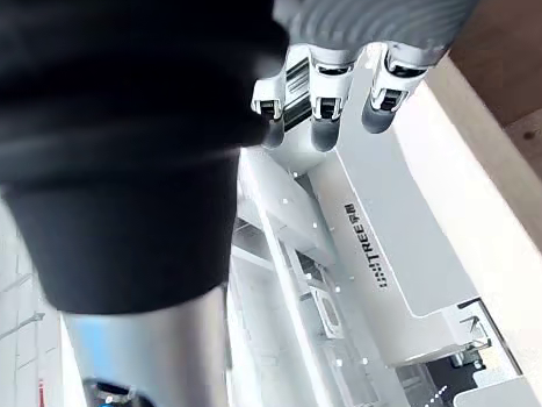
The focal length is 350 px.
Give me the range from the camera to the point at column 383, row 19. Roughly is fine.
4 inches
how far is it the point at column 448, row 18 to the point at column 74, row 280
Roughly is fine.
4 inches
The point at column 118, row 313 or the point at column 448, row 18: which one is farther away from the camera?
the point at column 448, row 18
